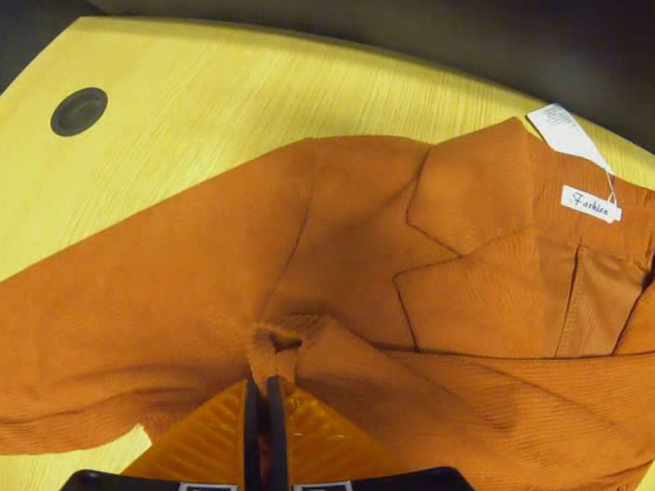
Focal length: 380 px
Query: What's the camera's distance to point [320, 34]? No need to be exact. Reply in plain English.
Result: Roughly 26 cm from the viewpoint.
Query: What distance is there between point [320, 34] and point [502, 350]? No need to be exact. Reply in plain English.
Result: About 29 cm.
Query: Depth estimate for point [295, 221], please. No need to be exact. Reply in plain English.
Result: The camera is 21 cm from point [295, 221].
